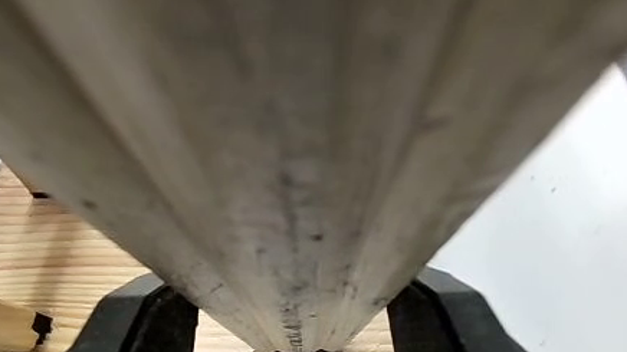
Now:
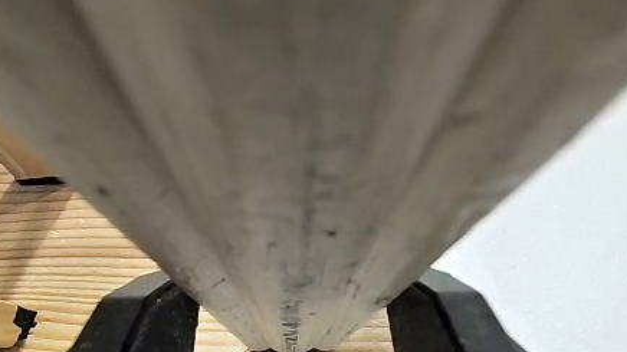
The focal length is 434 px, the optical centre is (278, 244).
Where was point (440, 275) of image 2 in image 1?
on the gripper
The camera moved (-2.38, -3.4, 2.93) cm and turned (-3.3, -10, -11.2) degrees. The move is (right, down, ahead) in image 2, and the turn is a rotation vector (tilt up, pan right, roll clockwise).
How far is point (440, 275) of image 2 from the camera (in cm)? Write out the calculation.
Same point in image 1: it moves with the camera, so can't triangulate
Depth ≈ 8.0 cm
